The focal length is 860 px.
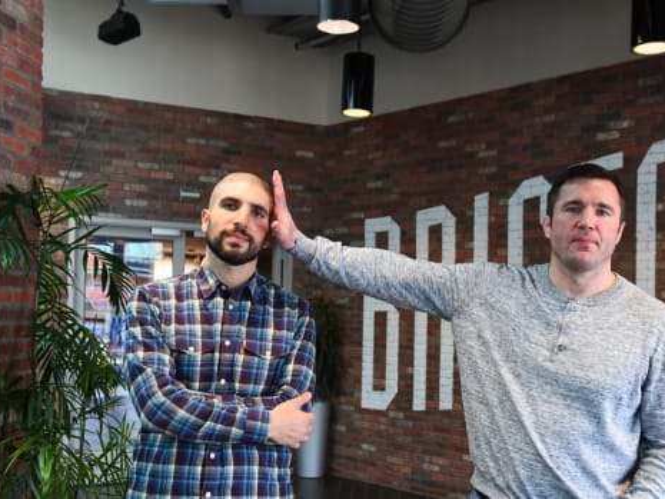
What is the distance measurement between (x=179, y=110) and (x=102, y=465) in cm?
428

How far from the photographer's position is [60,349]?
10.8ft

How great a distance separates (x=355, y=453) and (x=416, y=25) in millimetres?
3588

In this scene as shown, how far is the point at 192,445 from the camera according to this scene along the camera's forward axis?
6.93ft

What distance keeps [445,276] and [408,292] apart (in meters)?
0.10

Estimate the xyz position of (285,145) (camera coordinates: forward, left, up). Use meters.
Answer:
(7.67, 0.42, 0.93)

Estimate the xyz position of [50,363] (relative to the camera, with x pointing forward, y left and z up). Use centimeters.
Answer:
(332, 107, -44)

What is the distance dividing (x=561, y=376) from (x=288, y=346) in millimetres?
732

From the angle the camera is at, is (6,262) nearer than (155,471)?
No

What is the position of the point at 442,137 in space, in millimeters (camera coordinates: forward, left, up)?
(6844, -876, 887)

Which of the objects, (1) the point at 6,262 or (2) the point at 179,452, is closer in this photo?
(2) the point at 179,452

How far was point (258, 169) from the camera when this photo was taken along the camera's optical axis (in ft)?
24.8

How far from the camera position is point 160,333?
7.04ft

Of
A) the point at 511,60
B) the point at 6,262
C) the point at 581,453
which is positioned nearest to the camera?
the point at 581,453

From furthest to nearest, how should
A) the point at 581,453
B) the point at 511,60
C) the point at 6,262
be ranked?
the point at 511,60 → the point at 6,262 → the point at 581,453

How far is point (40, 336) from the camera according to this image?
130 inches

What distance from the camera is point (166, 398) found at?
2048mm

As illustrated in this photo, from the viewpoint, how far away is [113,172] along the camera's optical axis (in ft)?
22.9

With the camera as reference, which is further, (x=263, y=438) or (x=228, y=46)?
(x=228, y=46)

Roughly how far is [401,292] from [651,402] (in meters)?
0.64

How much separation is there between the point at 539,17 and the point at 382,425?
11.2ft

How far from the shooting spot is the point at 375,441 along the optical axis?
7.14 metres

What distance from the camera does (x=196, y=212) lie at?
7285 mm
